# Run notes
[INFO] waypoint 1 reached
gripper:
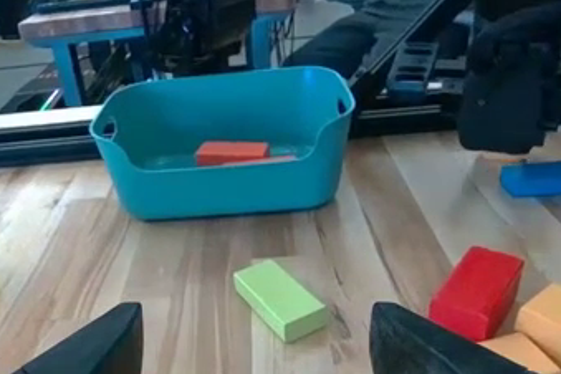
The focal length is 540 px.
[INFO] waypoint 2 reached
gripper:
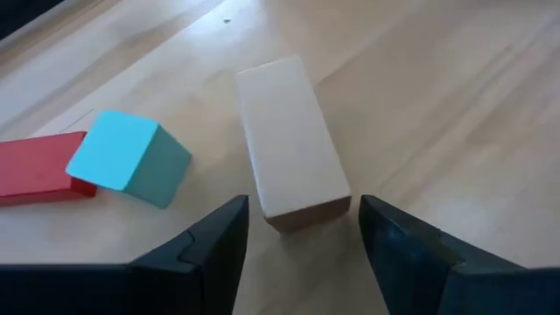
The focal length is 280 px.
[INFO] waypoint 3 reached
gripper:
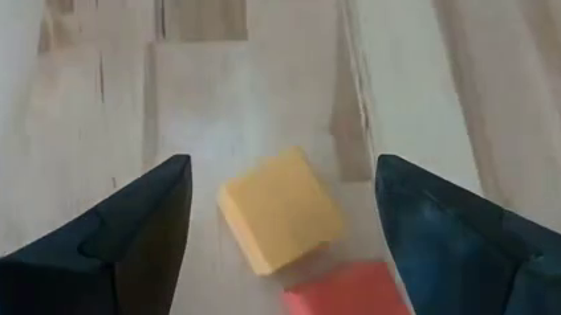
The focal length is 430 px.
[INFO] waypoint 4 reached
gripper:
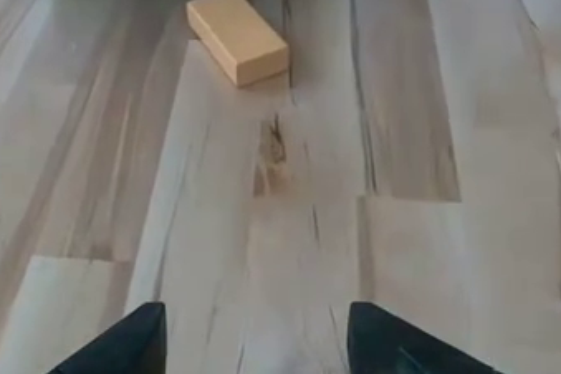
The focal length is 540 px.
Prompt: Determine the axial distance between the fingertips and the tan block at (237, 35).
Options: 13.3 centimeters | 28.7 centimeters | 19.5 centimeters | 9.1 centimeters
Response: 19.5 centimeters

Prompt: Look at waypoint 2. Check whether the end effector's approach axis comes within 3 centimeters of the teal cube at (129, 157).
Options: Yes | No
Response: No

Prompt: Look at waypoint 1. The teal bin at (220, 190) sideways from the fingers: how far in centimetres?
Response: 0.6 centimeters left.

